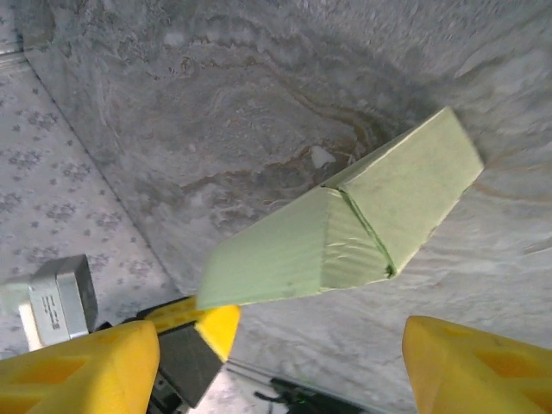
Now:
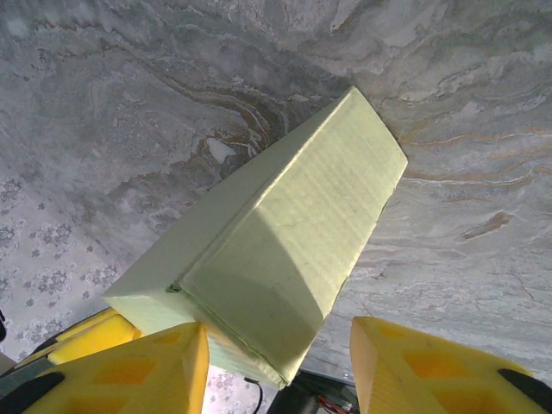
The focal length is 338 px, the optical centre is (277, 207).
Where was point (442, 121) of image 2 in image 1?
[527, 152]
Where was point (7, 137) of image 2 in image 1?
[102, 125]
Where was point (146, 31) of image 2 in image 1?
[295, 56]
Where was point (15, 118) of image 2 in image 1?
[123, 109]
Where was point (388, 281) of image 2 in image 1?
[443, 291]
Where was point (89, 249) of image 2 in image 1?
[132, 240]
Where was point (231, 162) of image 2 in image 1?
[328, 168]
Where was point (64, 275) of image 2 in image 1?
[106, 259]
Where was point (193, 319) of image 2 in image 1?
moved
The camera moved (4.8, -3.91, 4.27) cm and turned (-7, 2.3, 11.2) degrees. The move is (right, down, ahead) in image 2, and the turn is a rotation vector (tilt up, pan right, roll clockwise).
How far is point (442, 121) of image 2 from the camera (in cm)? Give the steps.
Match in image 1: (527, 152)
Lens distortion: small
Corrected for the turn = (527, 152) rotated by (7, -2.3, -11.2) degrees = (496, 64)
Shift in y = 64 - 121 = -57 px
Pixels from centre = 64 - 207 = -143 px
Depth = (focal length * move down - pixels from centre * move ahead) / shift = (338 * (-3.91) - (-143) * 4.27) / (-57) = (-1321.58 - (-610.61)) / (-57) = -710.97 / (-57) = 12.5 cm
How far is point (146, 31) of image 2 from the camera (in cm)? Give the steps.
Match in image 1: (295, 56)
Lens distortion: small
Corrected for the turn = (295, 56) rotated by (7, -2.3, -11.2) degrees = (246, 4)
Shift in x = 246 - 146 = 100 px
Pixels from centre = 246 - 277 = -31 px
Depth = (focal length * move right - pixels from centre * move ahead) / shift = (338 * 4.8 - (-31) * 4.27) / 100 = (1622.4 - (-132.37)) / 100 = 1754.77 / 100 = 17.5 cm
